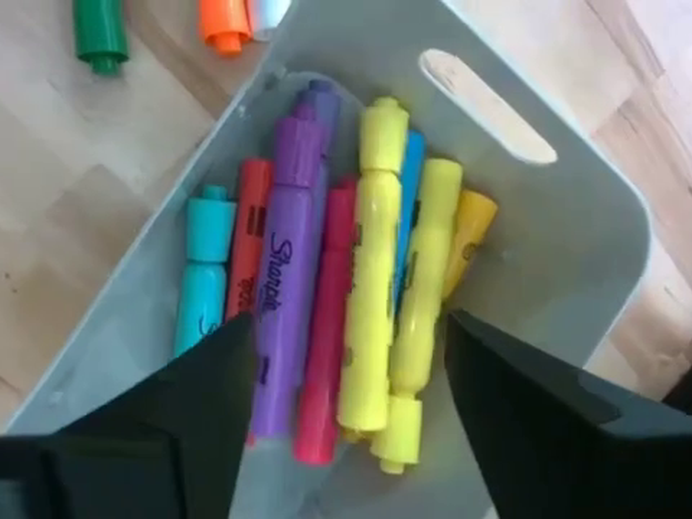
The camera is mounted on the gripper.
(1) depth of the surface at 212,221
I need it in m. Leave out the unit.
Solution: 0.171
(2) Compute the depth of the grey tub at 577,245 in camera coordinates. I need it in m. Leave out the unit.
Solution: 0.170
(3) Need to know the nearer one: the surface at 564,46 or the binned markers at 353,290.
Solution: binned markers at 353,290
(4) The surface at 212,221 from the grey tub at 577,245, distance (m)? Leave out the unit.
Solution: 0.131
